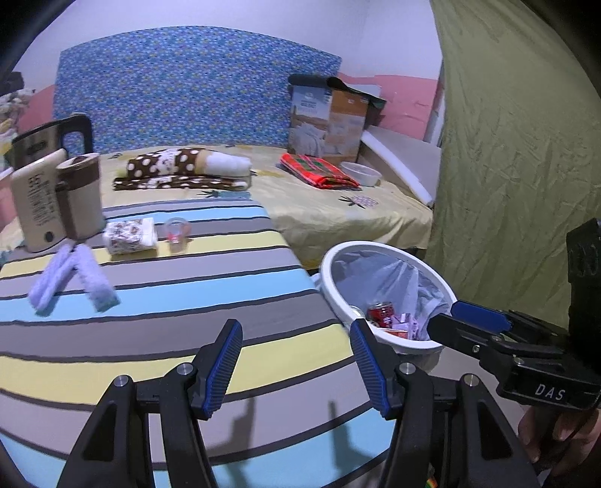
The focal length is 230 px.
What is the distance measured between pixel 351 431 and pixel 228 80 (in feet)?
5.23

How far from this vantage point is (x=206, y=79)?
0.96m

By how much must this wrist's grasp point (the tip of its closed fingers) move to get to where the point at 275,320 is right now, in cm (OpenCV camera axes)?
(-2.4, 2.7, 11.3)

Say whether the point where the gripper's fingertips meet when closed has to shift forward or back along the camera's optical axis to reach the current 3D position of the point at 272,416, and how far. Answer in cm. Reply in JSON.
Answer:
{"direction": "forward", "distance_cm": 2.7}

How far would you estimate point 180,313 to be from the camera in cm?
22.0

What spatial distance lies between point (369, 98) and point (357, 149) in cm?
35.4

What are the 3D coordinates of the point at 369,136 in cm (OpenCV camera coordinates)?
(44.7, -79.5, 125.3)

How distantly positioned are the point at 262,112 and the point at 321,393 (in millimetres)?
1560

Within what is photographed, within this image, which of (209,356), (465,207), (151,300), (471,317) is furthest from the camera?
(465,207)

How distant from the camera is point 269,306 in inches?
10.14

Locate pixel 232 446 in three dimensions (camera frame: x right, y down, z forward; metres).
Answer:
(-0.050, 0.139, 0.128)

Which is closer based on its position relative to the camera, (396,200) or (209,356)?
(209,356)

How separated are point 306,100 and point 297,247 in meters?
1.02

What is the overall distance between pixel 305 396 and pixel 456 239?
3.461ft

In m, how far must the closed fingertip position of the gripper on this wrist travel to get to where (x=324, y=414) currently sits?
0.10

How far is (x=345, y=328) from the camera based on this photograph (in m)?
0.26

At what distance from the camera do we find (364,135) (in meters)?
1.27

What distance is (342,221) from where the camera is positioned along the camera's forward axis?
28.65 inches

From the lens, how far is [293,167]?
97.6 centimetres

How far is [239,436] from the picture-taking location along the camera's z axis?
0.14m

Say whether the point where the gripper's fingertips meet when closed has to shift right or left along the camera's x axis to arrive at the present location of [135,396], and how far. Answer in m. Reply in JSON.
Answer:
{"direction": "left", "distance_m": 0.058}

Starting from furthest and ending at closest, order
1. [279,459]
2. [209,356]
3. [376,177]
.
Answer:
[376,177]
[279,459]
[209,356]

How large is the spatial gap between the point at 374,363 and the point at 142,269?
29.6 centimetres

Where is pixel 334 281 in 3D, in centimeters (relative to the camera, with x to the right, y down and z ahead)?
(6.5, 3.4, 41.3)

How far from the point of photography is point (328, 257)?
1.153ft

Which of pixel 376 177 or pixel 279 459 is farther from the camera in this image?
pixel 376 177

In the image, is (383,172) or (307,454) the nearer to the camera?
(307,454)
